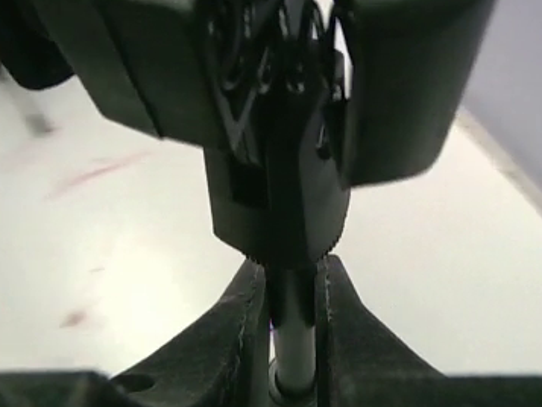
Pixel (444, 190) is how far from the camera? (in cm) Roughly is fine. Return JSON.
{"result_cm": 64}

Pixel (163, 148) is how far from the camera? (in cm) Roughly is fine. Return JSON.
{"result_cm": 66}

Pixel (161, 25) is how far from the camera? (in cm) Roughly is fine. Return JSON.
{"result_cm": 5}

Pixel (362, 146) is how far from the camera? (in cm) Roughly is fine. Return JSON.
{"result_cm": 6}

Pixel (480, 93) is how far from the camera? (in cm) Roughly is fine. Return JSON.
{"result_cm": 68}

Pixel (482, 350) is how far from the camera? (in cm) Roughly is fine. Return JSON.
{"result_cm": 54}

